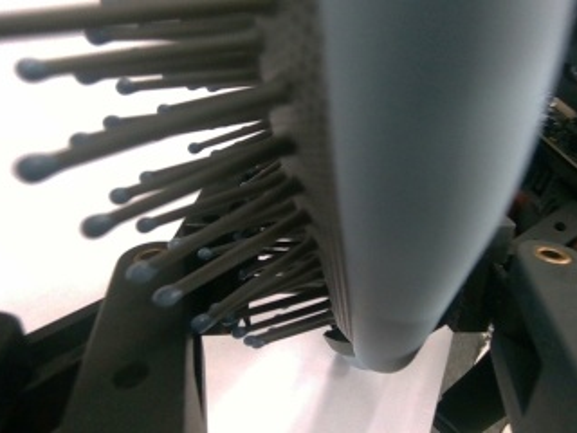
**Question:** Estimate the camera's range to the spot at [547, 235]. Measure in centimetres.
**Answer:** About 12.2cm.

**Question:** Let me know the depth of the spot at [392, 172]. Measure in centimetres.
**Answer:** 4.9cm.

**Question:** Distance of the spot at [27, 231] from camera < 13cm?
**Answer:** No

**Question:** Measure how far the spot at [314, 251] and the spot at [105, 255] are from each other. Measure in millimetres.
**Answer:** About 158mm apart.

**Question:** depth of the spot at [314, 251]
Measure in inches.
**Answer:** Maybe 3.0in.

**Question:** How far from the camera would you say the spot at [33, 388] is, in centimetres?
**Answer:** About 6.5cm.

